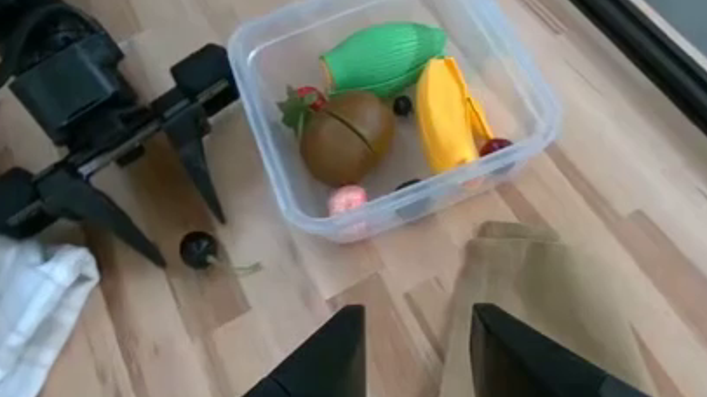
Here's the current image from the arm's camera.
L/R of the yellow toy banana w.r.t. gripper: right
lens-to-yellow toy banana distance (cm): 36.2
